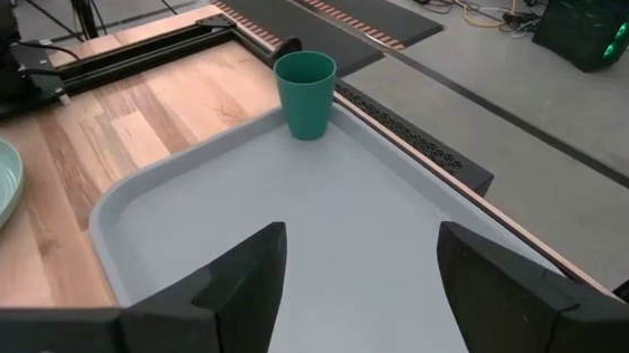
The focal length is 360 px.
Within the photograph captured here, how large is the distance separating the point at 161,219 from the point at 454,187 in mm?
358

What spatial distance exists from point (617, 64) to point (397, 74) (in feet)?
4.752

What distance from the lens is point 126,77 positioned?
2.182 ft

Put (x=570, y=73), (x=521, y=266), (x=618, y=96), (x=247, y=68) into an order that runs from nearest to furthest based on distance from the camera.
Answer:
(x=521, y=266) < (x=247, y=68) < (x=618, y=96) < (x=570, y=73)

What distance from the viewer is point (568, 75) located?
7.121ft

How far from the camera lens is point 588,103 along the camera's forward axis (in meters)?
1.968

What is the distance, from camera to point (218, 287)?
69mm

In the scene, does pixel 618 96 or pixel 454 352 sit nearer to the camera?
pixel 454 352

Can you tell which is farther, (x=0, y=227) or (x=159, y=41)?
(x=159, y=41)

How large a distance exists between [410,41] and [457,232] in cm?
268.8

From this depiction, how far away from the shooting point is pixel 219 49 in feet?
2.370

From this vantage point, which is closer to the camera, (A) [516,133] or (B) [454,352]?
(B) [454,352]

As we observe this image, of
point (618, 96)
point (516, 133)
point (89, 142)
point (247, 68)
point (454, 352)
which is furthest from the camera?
point (618, 96)

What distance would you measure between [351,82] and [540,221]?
50.31 inches

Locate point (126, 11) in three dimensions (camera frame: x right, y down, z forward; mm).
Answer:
(-1572, -1382, 3081)

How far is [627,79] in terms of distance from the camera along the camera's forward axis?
2.109 m

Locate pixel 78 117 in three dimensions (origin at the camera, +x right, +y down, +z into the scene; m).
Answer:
(-0.374, -0.093, 0.588)

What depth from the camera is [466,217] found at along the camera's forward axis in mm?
416

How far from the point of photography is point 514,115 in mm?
1910

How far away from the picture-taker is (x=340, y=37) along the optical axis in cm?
260.6

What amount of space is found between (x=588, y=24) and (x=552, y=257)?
8.166ft

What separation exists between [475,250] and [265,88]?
0.584 metres

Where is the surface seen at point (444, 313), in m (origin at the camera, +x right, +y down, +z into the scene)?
(0.127, 0.134, 0.349)
